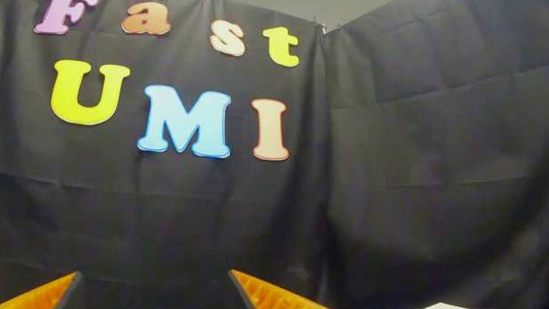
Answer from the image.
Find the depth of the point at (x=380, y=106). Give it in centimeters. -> Roughly 123 centimeters from the viewpoint.
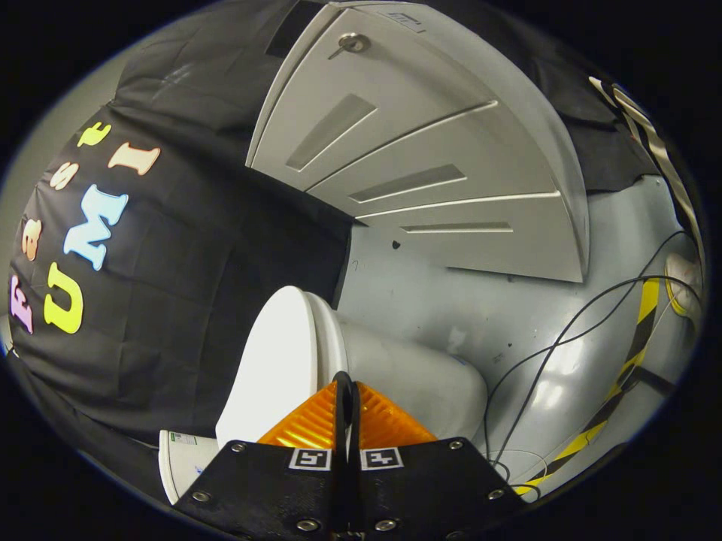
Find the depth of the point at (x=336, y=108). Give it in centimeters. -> Roughly 18 centimeters from the viewpoint.
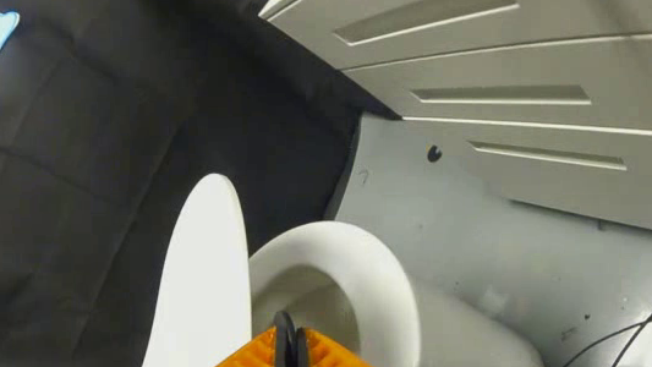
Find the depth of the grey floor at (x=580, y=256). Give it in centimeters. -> Roughly 56 centimeters from the viewpoint.
